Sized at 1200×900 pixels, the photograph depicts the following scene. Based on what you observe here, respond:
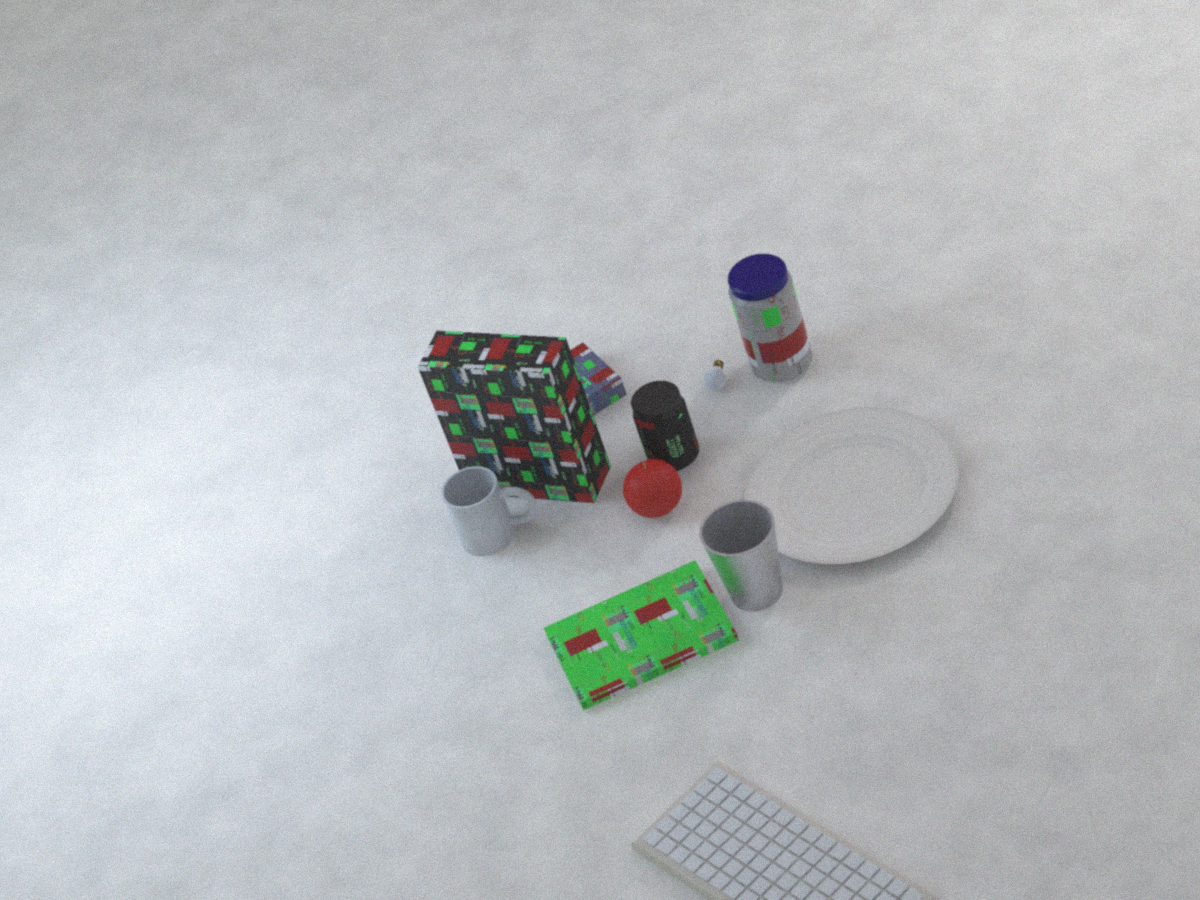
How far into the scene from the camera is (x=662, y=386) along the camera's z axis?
3.263 meters

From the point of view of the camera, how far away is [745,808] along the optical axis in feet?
9.522

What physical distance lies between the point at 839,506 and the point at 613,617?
0.924ft

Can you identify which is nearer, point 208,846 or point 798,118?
point 208,846

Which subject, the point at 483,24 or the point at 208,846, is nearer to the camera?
the point at 208,846

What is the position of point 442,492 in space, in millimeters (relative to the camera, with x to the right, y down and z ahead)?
(-178, 48, 3254)

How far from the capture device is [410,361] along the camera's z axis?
355.8cm

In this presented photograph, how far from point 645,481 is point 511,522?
170 mm

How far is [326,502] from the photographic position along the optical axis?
134.33 inches

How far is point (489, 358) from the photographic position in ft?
10.500

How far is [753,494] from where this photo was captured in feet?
10.569

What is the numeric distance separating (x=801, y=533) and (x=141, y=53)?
4.999ft

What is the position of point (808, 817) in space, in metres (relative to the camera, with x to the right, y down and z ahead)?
(0.208, 0.367, 2.878)

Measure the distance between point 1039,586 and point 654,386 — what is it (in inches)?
20.08

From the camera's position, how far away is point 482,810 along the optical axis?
301.0cm

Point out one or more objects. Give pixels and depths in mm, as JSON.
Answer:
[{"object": "bulb", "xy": [715, 376], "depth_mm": 3362}, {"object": "plate", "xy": [854, 484], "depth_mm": 3208}]

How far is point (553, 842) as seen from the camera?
2.956 m

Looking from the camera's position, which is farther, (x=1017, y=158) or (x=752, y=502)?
(x=1017, y=158)
